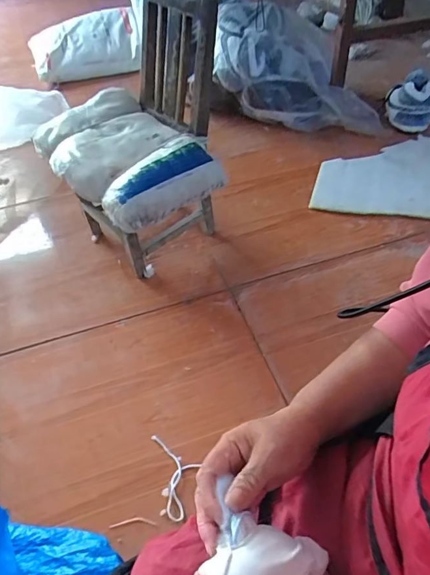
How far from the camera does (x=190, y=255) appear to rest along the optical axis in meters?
1.250

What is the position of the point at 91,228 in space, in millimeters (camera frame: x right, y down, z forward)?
(-342, -162, 1243)

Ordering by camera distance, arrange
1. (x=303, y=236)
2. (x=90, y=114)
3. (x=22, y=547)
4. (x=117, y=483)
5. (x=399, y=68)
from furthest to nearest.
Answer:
(x=399, y=68) > (x=303, y=236) > (x=90, y=114) > (x=117, y=483) > (x=22, y=547)

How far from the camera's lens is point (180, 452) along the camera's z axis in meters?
0.862

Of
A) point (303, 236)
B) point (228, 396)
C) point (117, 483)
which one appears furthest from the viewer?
point (303, 236)

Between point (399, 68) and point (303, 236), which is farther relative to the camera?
point (399, 68)

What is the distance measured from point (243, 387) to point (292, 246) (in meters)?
0.455

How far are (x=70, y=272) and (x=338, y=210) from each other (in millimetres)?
789

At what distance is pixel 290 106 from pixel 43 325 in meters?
1.107

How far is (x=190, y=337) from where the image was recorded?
41.60 inches

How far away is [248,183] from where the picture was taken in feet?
4.739

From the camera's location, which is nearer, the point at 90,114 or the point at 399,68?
the point at 90,114

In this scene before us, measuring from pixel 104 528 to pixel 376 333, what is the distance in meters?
0.623

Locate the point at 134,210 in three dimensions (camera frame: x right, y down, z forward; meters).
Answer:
(-0.164, -0.155, 0.915)

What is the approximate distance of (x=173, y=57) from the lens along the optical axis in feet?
3.433

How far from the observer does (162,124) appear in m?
1.093

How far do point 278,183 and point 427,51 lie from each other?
3.710 ft

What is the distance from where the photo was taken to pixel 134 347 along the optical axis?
1.042m

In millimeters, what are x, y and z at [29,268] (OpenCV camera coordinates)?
(-510, -52, 1235)

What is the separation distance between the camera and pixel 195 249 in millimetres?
1263

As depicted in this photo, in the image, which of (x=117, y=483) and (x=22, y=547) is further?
(x=117, y=483)

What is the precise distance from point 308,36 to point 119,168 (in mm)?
992

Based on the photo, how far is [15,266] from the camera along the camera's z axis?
1241 mm
